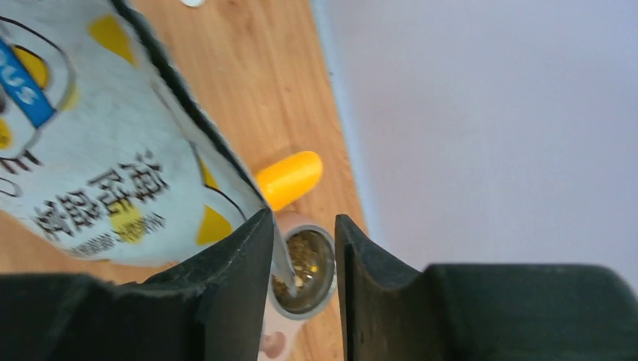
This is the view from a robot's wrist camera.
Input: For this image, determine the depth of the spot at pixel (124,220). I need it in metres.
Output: 0.182
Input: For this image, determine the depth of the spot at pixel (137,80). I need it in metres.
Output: 0.143
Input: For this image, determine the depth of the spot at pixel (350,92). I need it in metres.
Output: 0.584
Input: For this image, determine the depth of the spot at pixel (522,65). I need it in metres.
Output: 0.391
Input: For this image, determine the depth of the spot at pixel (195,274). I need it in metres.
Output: 0.078
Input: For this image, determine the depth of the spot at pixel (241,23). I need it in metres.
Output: 0.467
